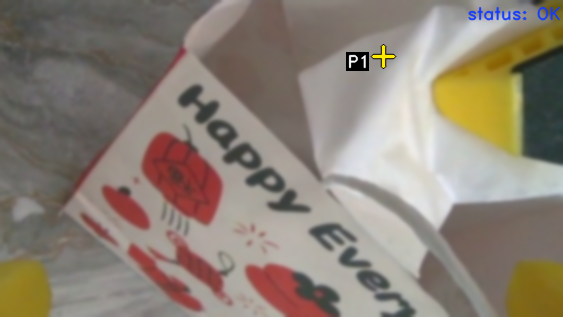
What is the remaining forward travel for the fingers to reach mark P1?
Around 10.5 cm.
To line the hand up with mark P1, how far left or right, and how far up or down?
4.2 cm to the right and 1.4 cm up.
